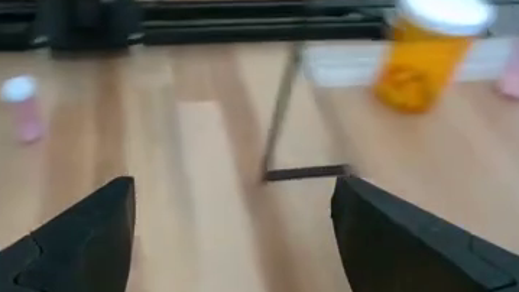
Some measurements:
Under 0.3 m from my fingertips to the white cap at 441,6? Reply YES or NO.
=> YES
Under 0.2 m from my fingertips to the pink white-capped bottle at 18,91? Reply YES or NO.
=> NO
